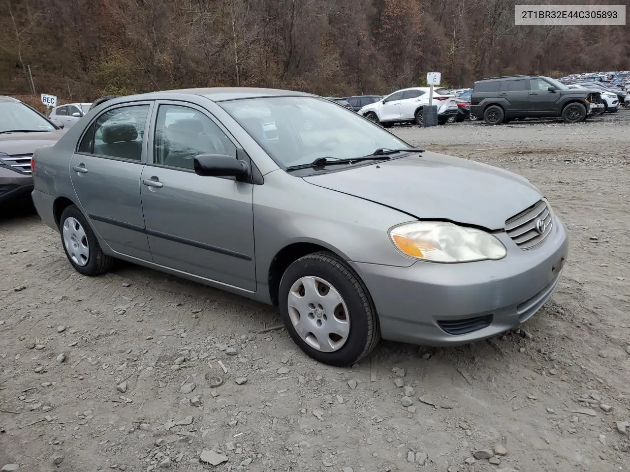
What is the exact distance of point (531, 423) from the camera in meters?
2.49

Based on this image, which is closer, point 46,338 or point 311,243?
point 311,243

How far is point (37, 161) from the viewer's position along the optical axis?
4867 millimetres

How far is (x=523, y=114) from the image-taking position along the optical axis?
18750 mm

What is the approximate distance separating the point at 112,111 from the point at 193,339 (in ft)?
6.89

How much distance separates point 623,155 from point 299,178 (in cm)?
878

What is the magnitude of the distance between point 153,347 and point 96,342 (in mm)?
435

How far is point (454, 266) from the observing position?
8.38 ft

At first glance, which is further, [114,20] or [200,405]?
[114,20]

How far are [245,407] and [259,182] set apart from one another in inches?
51.3

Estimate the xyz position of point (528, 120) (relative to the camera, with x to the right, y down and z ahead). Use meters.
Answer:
(8.52, -4.61, 20.62)

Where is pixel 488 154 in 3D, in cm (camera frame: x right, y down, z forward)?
(363, -172, 1082)

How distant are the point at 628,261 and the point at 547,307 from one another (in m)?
1.28

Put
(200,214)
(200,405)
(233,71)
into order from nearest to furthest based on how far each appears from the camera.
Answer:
(200,405) → (200,214) → (233,71)

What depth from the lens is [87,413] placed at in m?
2.76

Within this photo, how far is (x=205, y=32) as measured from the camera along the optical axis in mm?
36594

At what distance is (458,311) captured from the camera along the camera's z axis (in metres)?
2.55

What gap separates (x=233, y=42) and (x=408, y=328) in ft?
120

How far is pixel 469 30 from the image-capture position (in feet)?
212

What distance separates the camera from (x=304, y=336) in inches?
121

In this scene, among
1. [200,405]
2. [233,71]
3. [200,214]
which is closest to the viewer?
[200,405]

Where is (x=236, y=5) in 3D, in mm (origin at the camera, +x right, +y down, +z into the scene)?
(-5636, -16695, 37312)

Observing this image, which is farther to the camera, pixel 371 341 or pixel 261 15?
pixel 261 15
